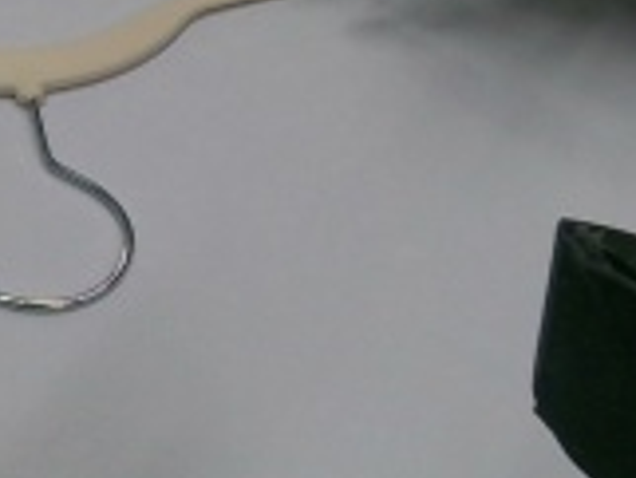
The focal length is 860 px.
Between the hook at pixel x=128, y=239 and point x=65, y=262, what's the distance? They're about 0.7 inches apart.
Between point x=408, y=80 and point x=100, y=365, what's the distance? They're about 6.1 inches apart.
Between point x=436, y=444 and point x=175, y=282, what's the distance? They're about 2.8 inches apart.
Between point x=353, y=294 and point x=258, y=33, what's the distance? They're about 4.5 inches apart.
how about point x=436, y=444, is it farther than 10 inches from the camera No
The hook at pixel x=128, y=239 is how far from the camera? 8.7 inches from the camera.
